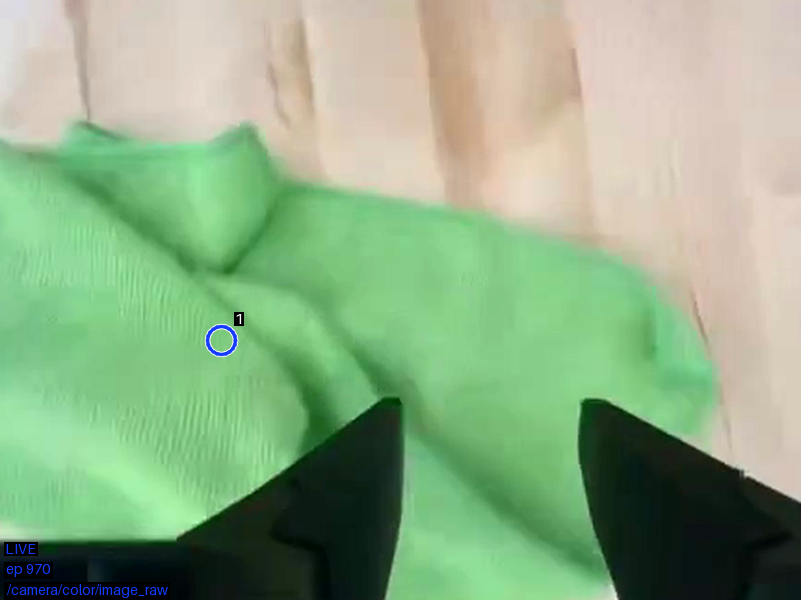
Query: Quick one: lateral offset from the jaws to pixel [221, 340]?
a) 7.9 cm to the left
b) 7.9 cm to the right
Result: a) 7.9 cm to the left
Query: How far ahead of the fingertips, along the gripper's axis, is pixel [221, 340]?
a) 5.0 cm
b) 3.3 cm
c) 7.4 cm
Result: c) 7.4 cm
